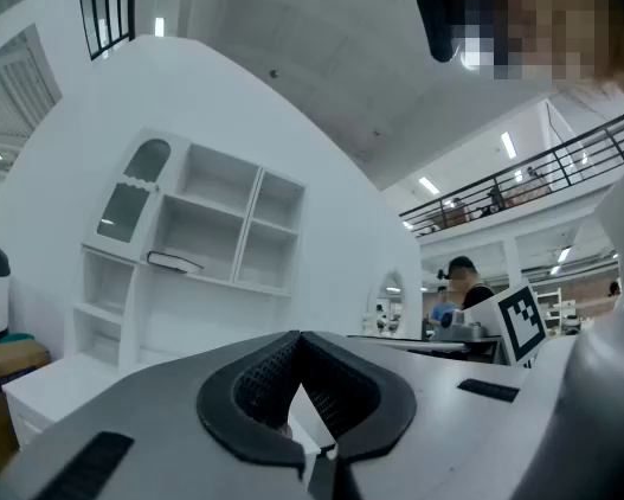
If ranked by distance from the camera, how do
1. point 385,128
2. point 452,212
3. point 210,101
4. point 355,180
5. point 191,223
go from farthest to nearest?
point 385,128
point 452,212
point 355,180
point 210,101
point 191,223

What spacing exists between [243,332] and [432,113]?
16.548ft

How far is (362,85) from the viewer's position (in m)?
2.849

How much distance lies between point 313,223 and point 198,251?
775 millimetres

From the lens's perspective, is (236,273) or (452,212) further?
(452,212)

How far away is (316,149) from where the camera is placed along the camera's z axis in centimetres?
146.2

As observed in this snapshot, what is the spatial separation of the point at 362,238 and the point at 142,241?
4.858ft

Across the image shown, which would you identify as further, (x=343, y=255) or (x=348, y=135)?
(x=348, y=135)

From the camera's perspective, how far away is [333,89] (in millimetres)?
2983

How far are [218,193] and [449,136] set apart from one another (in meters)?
4.636

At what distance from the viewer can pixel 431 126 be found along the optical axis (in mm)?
3180

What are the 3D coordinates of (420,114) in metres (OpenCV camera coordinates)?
(2.516, -3.003, 3.145)

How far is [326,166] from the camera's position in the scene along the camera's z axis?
57.95 inches

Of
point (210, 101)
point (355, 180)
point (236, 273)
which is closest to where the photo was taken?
point (236, 273)

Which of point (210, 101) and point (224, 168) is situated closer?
point (224, 168)

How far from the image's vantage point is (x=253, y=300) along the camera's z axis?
0.978 meters

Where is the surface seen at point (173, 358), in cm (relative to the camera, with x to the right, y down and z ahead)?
(-70.6, 57.7, 69.6)

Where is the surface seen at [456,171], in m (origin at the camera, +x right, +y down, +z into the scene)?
(3.660, -1.926, 3.667)

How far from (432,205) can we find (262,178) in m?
4.073

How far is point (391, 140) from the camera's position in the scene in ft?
13.382

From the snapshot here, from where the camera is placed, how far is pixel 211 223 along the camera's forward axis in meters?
0.897

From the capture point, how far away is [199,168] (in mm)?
881

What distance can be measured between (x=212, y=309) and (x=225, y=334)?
6.14 inches
